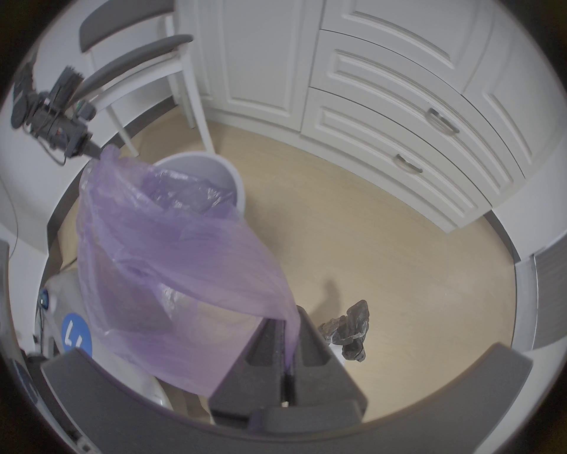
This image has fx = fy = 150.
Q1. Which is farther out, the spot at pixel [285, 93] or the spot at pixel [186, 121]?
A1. Given the spot at pixel [285, 93] and the spot at pixel [186, 121], the farther one from the lens is the spot at pixel [186, 121].

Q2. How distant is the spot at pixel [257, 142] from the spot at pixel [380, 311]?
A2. The segment joining the spot at pixel [380, 311] and the spot at pixel [257, 142] has a length of 30.3 inches.

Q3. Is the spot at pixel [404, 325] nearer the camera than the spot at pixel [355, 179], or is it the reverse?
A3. Looking at the spot at pixel [404, 325] and the spot at pixel [355, 179], the camera sits closer to the spot at pixel [404, 325].

